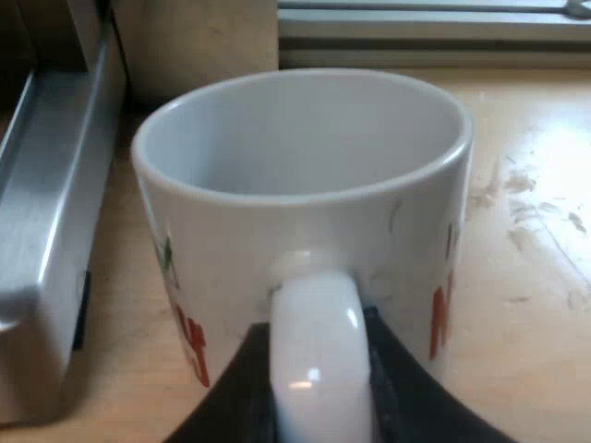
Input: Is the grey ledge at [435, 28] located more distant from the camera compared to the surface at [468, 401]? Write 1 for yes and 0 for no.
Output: 1
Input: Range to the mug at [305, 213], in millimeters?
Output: Somewhere near 105 millimeters.
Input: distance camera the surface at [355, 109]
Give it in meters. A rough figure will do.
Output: 0.17 meters, roughly.
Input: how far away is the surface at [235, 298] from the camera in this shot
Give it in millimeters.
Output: About 118 millimeters.
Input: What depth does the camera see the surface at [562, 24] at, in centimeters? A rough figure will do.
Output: Maybe 33 centimeters.
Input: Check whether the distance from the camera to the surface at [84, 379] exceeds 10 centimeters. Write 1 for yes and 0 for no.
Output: 1
